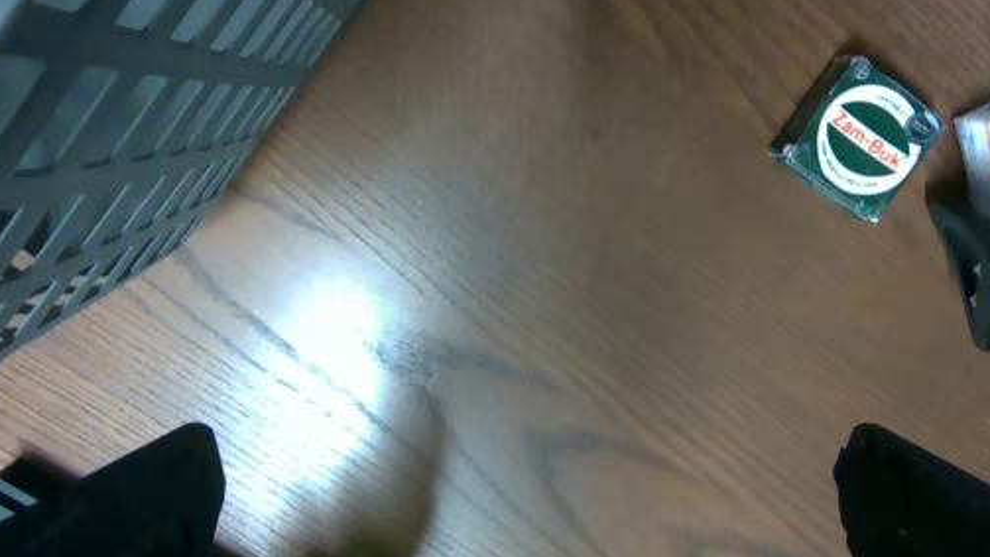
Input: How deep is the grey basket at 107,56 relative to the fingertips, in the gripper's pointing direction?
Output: 6.7 centimetres
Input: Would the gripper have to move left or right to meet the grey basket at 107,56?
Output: Left
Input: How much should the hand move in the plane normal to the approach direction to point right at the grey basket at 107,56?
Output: Left 8.8 centimetres and up 4.8 centimetres
